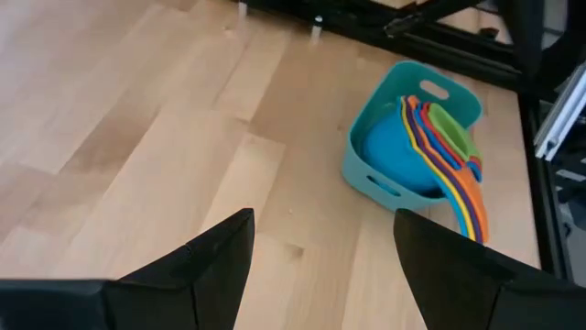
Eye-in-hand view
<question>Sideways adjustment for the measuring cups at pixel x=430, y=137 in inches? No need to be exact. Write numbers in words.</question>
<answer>right four inches</answer>
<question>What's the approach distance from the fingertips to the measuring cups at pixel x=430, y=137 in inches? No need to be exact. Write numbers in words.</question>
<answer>six inches</answer>
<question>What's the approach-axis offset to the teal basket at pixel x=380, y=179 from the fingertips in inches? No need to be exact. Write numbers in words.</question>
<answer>six inches</answer>
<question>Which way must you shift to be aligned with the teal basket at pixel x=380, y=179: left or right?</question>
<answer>right</answer>
